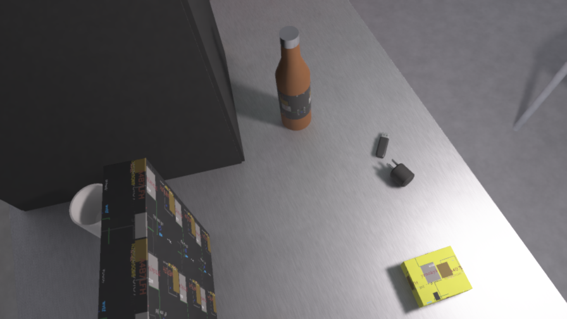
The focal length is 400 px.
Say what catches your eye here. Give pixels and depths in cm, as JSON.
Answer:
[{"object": "box", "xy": [435, 276], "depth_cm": 61.6}, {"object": "plug", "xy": [400, 174], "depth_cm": 69.6}, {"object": "USB stick", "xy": [382, 145], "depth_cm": 74.7}, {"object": "bottle", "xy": [293, 82], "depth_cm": 66.0}]

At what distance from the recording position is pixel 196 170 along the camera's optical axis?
2.469ft

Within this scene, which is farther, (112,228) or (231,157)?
(231,157)

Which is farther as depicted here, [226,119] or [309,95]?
[309,95]

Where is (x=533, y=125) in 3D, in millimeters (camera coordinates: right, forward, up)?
(1077, 1717, 146)

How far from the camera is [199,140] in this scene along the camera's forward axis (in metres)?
0.666

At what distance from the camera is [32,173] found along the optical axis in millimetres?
647

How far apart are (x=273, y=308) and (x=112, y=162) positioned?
0.359 meters

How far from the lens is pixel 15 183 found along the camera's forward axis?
2.174ft

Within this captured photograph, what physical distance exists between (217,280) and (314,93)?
1.356 ft

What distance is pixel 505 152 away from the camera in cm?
167.0

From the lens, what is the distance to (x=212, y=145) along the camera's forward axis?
687mm

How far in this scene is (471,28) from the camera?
1991mm

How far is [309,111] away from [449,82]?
1.342m

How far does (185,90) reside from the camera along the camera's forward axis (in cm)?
54.9

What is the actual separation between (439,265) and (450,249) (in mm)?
34

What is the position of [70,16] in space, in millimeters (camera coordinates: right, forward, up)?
(-221, 413, 148)
